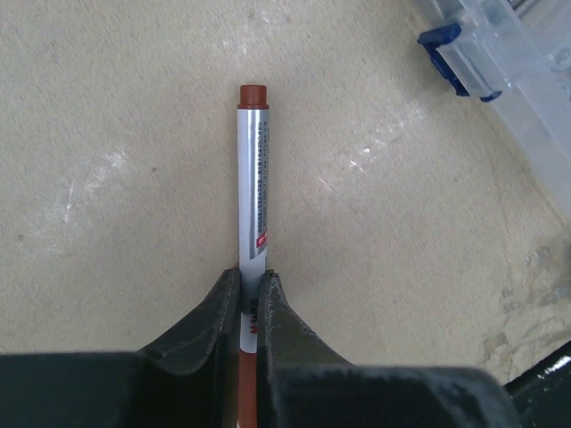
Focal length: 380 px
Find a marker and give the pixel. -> (252, 178)
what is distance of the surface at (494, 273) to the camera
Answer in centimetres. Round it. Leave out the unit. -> 17
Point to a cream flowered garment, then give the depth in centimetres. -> not in the image
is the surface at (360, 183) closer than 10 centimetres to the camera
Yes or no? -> no
